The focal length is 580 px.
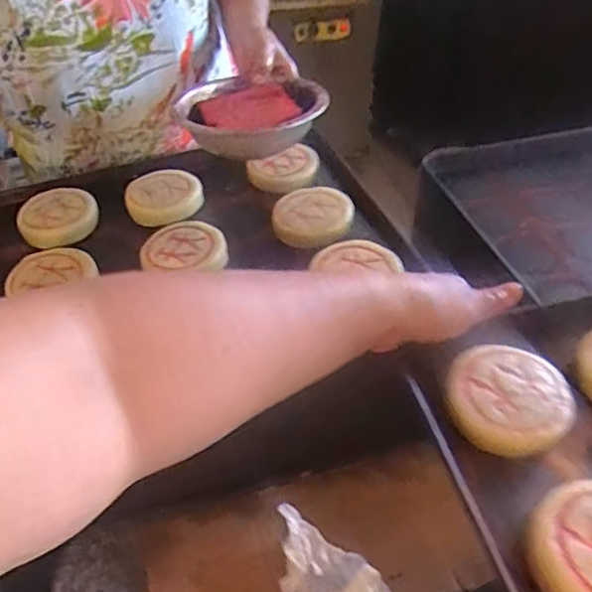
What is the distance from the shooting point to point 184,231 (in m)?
0.709

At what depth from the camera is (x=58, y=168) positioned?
0.880 metres

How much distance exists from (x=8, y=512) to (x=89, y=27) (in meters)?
0.703

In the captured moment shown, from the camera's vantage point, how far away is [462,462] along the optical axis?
49.0 centimetres

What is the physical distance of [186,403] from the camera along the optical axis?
31.9 centimetres

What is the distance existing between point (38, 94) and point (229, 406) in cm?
61.4

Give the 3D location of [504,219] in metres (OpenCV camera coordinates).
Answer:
(0.298, -0.110, 0.836)

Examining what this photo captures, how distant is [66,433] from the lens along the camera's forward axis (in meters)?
0.249

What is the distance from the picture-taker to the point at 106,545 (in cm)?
65.7

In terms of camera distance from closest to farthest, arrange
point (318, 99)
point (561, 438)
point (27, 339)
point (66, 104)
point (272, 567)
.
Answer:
point (27, 339) → point (561, 438) → point (272, 567) → point (318, 99) → point (66, 104)

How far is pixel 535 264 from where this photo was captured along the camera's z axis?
76.9 cm

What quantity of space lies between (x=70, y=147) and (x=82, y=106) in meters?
0.073

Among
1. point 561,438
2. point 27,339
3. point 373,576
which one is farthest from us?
point 373,576

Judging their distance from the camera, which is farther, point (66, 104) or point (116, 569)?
point (66, 104)

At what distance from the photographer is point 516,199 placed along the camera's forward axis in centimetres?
86.0

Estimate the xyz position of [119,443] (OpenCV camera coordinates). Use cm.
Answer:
(-8.5, 7.1, 28.1)

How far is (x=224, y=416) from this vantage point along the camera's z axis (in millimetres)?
345

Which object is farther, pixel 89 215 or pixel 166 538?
pixel 89 215

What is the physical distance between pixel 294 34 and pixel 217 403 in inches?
83.81

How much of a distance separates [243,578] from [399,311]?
383 millimetres

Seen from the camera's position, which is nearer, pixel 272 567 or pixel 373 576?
pixel 373 576

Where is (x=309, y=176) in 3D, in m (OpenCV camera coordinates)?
(0.019, -0.170, 0.828)

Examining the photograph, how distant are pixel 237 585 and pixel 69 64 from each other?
67.0cm
